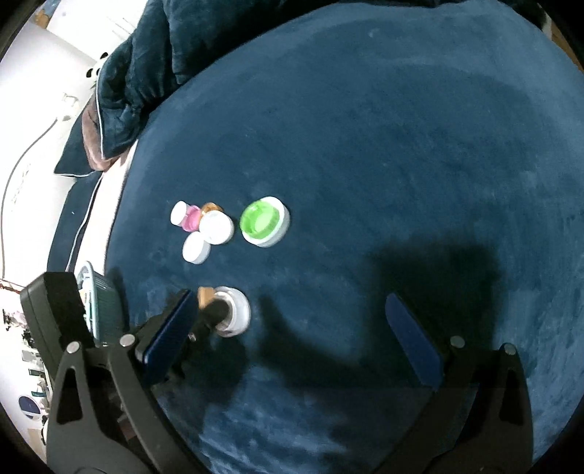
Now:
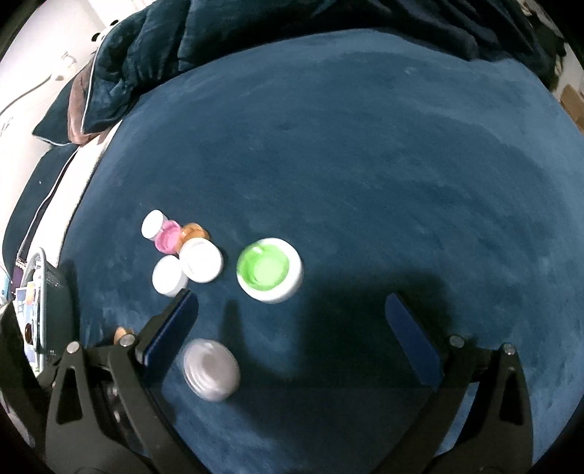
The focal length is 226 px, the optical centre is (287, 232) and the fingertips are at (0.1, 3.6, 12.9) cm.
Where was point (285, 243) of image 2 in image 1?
[274, 198]
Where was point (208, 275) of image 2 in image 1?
[223, 238]
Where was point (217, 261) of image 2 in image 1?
[229, 226]
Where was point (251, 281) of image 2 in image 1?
[252, 232]
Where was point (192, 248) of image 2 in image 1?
[209, 219]
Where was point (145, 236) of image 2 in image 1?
[174, 223]
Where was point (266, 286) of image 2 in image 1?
[263, 234]
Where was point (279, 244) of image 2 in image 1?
[270, 200]
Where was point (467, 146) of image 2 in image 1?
[430, 87]
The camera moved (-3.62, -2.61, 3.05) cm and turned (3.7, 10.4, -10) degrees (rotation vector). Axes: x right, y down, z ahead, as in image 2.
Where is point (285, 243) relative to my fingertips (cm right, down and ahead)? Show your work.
In image 1: (274, 198)
Lens distortion: small
With the camera's turn undone = (274, 198) rotated by (-3.7, -10.4, 10) degrees = (237, 207)
Shift in x = 237 - 285 = -48 px
Pixels from centre = 237 - 287 = -50 px
Depth = (focal length × move right - pixels from centre × move ahead) / shift = (226 × (-3.62) - (-50) × 3.05) / (-48) = (-818.12 - (-152.5)) / (-48) = -665.62 / (-48) = 13.9 cm
Right of the camera = (x - centre x) × depth / focal length = (285 - 287) × 13.9 / 226 = -0.1 cm
Down from the camera = (y - centre y) × depth / focal length = (243 - 232) × 13.9 / 226 = 0.7 cm
Offset = (right, down, depth) - fingertips = (-0.1, 0.7, 13.9) - (0.1, 3.6, 12.9) = (-0.2, -2.9, 1.0) cm
Between the fingers? no
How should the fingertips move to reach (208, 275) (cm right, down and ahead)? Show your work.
In image 1: (223, 238)
Lens distortion: too large to triangulate
Estimated depth ≈ 15.1 cm
Right of the camera ≈ -5.6 cm
Down from the camera ≈ 3.1 cm
Offset = (right, down, depth) - fingertips = (-5.6, 3.1, 15.1) - (0.1, 3.6, 12.9) = (-5.7, -0.5, 2.2) cm
Between the fingers? no
